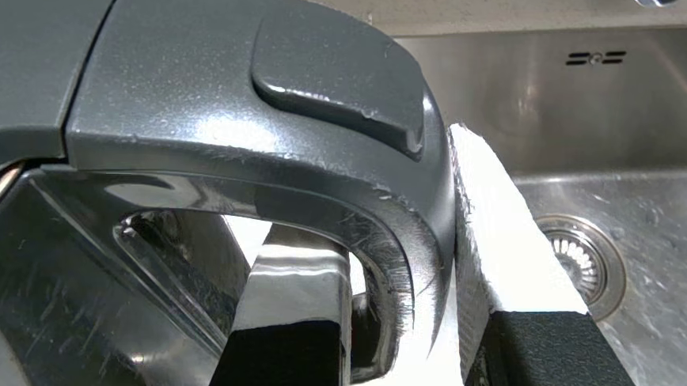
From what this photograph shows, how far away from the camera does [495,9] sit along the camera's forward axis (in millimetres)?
420

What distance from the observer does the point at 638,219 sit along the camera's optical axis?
556mm

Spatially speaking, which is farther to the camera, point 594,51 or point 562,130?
point 562,130

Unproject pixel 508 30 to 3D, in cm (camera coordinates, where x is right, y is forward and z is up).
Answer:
(13.4, 41.2, 13.2)

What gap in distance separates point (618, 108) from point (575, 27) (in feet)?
0.41

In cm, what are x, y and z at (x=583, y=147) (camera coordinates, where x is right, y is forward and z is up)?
(25.5, 54.2, 4.8)

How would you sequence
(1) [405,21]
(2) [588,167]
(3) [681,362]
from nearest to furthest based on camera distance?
(1) [405,21]
(3) [681,362]
(2) [588,167]

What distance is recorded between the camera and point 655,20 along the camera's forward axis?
1.358ft

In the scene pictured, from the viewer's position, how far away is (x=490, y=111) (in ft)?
1.60

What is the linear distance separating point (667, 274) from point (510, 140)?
214mm

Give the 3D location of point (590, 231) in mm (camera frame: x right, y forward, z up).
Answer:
(264, 550, -41)

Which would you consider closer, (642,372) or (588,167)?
(642,372)

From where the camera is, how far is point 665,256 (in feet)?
1.76

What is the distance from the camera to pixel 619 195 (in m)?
0.57

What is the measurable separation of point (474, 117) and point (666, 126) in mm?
205

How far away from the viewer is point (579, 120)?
0.51m

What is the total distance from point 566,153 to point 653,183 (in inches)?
4.64

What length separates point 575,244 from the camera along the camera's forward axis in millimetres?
543

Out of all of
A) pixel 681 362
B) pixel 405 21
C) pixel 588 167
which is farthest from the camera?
pixel 588 167

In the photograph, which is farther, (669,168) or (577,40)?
(669,168)

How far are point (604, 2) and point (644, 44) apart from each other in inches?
2.02

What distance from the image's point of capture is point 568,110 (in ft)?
1.62

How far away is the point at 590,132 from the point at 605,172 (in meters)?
0.08
